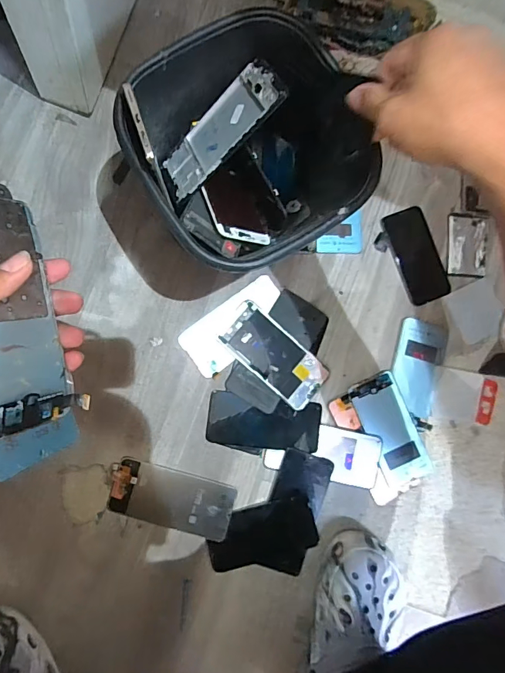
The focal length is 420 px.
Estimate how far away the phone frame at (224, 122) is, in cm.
44.3
